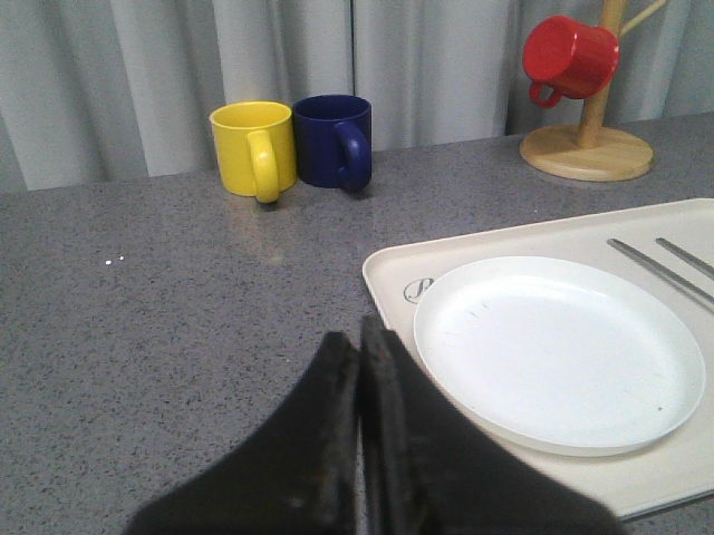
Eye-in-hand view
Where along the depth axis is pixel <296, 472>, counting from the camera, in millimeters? Close to 67 millimeters.
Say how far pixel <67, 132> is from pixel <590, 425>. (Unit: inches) They're about 23.5 inches apart.
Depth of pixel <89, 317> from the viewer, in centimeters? 43.8 centimeters from the camera.
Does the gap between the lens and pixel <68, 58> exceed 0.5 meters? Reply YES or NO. YES
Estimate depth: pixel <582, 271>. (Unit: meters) About 0.434 meters from the camera.
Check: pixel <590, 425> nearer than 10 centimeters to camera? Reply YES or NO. NO
